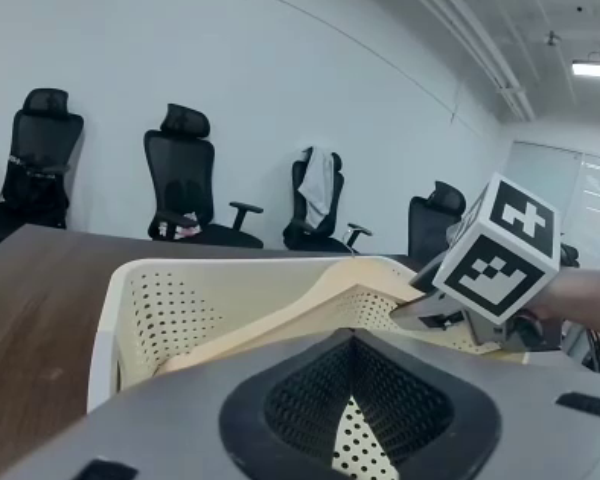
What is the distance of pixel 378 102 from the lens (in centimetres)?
177.5

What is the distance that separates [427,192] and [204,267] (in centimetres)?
269.0

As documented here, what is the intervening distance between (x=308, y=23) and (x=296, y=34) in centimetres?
14.6

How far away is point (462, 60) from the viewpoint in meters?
1.868

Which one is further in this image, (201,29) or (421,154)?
(421,154)

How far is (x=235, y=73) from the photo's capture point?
4.538ft

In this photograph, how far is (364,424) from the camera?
0.226 m

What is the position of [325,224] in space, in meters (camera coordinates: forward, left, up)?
(1.891, -0.205, 0.125)

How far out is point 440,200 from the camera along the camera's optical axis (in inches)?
46.55

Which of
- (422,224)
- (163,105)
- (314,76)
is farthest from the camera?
(314,76)

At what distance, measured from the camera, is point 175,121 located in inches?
49.00

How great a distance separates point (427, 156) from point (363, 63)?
4.009ft

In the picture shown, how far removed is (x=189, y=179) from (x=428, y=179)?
2357 mm

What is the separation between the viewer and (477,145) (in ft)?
7.985

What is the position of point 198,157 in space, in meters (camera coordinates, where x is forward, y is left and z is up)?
(1.462, 0.690, 0.531)

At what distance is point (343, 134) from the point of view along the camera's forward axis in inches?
70.86

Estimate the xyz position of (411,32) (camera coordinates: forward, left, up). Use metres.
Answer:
(1.571, -1.022, 2.071)

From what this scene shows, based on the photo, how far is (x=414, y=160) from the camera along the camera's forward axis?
2133 millimetres

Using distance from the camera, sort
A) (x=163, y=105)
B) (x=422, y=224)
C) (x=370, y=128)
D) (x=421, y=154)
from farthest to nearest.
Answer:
1. (x=421, y=154)
2. (x=370, y=128)
3. (x=163, y=105)
4. (x=422, y=224)

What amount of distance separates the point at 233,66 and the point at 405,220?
7.214 ft

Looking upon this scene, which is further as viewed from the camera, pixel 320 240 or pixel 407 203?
pixel 407 203

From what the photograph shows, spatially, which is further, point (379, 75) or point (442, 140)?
point (442, 140)

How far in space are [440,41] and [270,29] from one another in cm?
193.7
